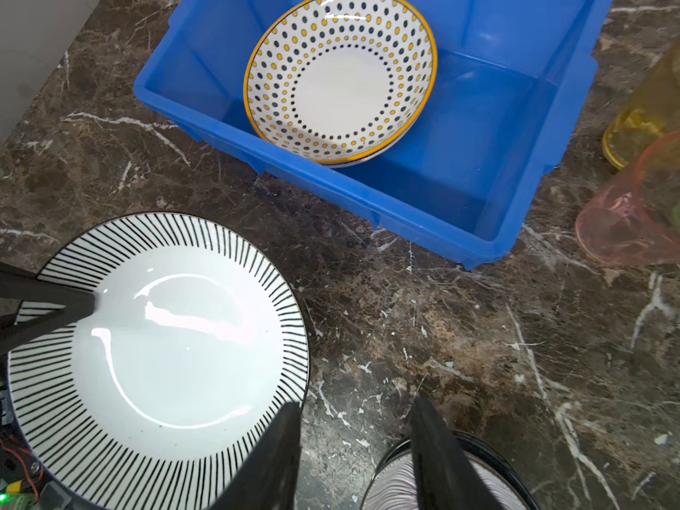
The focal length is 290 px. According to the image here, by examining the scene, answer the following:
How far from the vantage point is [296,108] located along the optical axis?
32.5 cm

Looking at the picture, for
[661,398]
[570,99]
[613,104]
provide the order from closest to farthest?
[570,99]
[661,398]
[613,104]

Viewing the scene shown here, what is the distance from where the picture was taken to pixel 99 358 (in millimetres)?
235

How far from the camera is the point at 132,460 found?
8.97 inches

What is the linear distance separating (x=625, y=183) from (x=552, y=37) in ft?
0.532

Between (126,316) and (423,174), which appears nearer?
(126,316)

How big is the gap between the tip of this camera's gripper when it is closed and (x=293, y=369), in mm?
135

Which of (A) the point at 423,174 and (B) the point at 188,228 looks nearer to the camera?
(B) the point at 188,228

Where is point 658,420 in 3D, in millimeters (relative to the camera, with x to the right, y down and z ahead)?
(269, 131, 225)

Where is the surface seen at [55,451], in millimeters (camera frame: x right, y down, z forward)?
(-198, 128, 213)

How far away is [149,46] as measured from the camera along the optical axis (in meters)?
0.435

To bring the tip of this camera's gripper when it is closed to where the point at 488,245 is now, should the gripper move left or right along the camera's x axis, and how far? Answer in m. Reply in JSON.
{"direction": "right", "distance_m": 0.096}

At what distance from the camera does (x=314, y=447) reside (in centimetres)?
27.7

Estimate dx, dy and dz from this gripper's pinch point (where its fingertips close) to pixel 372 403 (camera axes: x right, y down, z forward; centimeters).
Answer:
(2.8, 8.4, 18.0)

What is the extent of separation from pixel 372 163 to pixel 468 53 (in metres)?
0.163

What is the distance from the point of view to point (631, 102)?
0.761 feet

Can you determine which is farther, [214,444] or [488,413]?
[488,413]

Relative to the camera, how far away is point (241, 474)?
0.219ft

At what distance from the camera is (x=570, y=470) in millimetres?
231

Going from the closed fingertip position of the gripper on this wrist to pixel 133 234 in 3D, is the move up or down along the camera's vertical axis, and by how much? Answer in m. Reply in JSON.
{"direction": "up", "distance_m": 0.063}

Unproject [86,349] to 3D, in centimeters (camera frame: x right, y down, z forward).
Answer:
(-19.3, 6.8, 23.2)

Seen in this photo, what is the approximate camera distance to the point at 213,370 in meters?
0.238

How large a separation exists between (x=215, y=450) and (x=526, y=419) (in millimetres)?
263

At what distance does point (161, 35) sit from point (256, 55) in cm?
22.5

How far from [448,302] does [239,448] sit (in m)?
0.214

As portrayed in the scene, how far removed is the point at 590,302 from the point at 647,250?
2.90 inches

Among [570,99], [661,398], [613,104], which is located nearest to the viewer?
[570,99]
